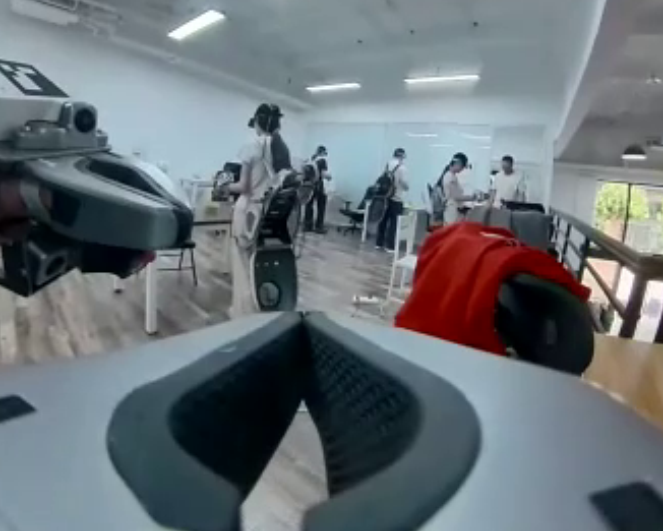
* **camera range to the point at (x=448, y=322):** 42.7 cm
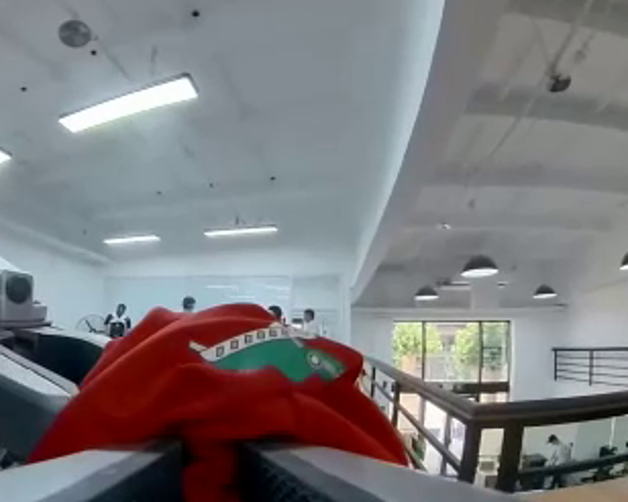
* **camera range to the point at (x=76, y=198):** 463.7 cm
